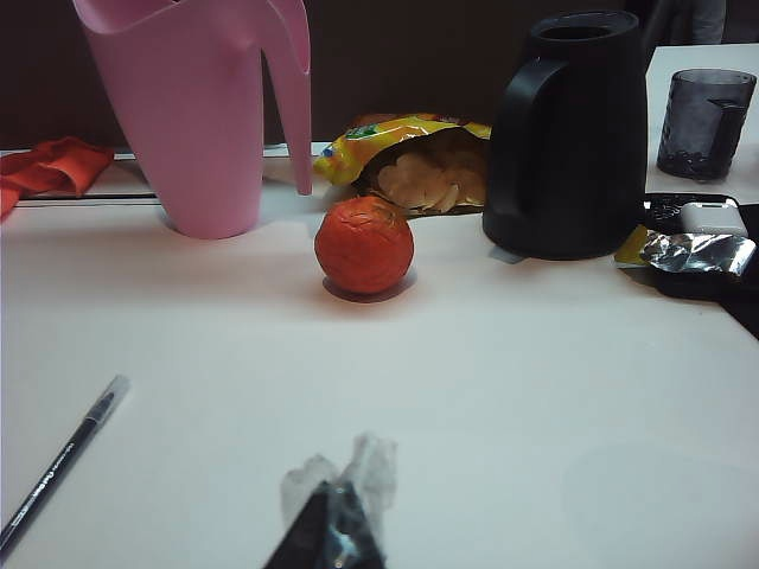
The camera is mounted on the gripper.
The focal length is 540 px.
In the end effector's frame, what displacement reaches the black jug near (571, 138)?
right 0.137 metres; down 0.035 metres; forward 0.334 metres
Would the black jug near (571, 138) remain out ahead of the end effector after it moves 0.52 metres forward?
no
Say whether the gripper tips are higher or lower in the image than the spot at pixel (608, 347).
lower
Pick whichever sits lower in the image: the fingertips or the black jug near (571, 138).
the fingertips
